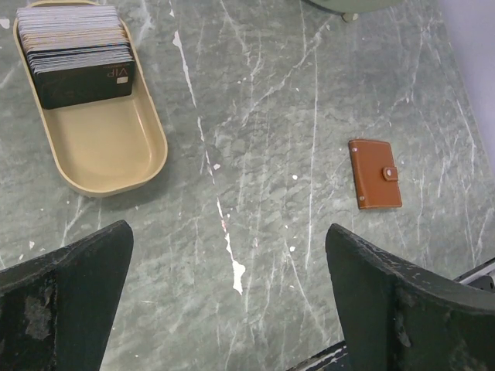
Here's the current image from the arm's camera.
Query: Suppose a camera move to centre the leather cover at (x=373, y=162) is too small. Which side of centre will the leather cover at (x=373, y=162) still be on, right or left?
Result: right
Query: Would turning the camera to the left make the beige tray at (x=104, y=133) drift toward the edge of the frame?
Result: no
